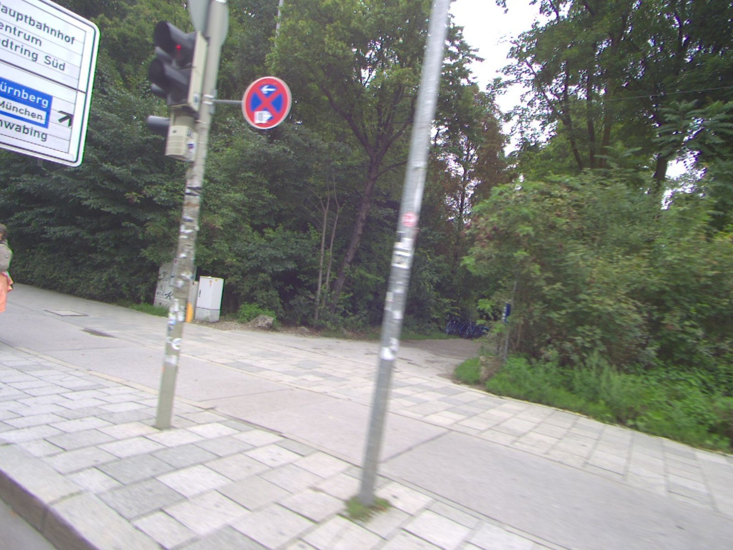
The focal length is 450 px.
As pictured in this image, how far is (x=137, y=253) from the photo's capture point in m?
13.8

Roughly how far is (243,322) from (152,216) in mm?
3730

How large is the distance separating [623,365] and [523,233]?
10.4 ft

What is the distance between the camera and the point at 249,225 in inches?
540

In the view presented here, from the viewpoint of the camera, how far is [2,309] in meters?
6.73

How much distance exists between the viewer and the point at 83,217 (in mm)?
13769

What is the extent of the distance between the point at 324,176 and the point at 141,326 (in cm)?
724

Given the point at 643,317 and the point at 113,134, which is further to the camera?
the point at 113,134

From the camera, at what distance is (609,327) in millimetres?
7605

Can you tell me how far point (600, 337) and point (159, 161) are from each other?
12.8 m

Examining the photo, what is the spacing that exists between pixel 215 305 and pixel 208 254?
159 centimetres

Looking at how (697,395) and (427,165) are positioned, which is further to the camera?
(697,395)

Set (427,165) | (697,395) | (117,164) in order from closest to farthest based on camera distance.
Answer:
(427,165)
(697,395)
(117,164)

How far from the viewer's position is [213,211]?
13.3m

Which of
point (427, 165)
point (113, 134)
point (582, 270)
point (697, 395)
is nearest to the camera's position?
point (427, 165)

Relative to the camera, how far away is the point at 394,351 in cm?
1147

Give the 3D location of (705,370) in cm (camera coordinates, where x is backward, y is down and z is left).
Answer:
(-769, 161, -596)

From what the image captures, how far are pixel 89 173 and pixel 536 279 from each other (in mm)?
12015

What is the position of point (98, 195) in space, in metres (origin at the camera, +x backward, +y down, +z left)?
(-12.83, -2.09, 7.39)

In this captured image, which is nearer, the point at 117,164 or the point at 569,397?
the point at 569,397

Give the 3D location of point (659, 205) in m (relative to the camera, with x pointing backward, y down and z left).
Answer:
(-9.86, -1.49, -6.52)

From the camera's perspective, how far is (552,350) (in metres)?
7.76

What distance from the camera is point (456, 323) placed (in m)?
26.3
